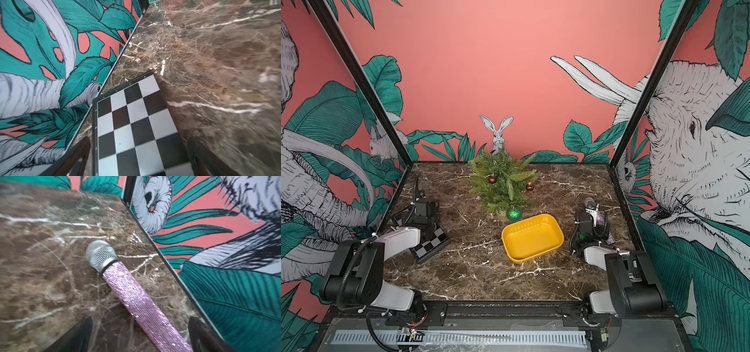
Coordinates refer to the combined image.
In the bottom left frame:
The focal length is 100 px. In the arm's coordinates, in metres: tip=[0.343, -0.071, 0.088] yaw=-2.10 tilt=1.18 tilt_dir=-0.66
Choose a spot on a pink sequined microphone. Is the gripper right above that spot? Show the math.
Pink sequined microphone: pixel (136, 298)
Where the gripper would land: (126, 333)
Error right in the image ≈ 0.005 m
Error up in the image ≈ 0.037 m
Image right, in the arm's axes = (cos(yaw), sin(yaw)) = (cos(-2.10), sin(-2.10)) = (-0.505, -0.863)
Image up, in the arm's axes = (-sin(yaw), cos(yaw)) = (0.863, -0.505)
Move = error right × image right + error up × image up = 0.005 × (-0.505, -0.863) + 0.037 × (0.863, -0.505) = (0.029, -0.023) m
New position = tip + move = (0.343, -0.071) + (0.029, -0.023) = (0.372, -0.094) m
Distance to move = √(0.029² + (-0.023)²) = 0.037 m
Lined up (within 0.02 m)? 0.037 ≥ 0.02, so no
